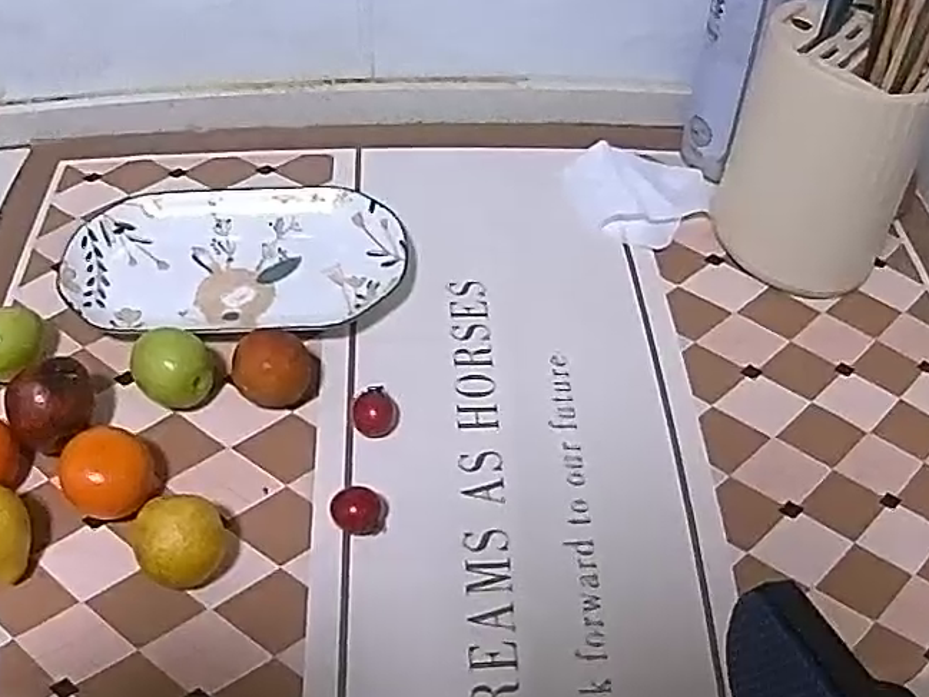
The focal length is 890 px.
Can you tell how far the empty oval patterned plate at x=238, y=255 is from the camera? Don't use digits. Seven hundred one millimetres.
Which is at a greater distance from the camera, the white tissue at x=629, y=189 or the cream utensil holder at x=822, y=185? The white tissue.
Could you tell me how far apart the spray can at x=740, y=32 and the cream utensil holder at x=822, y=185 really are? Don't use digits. One hundred fifty-three millimetres.
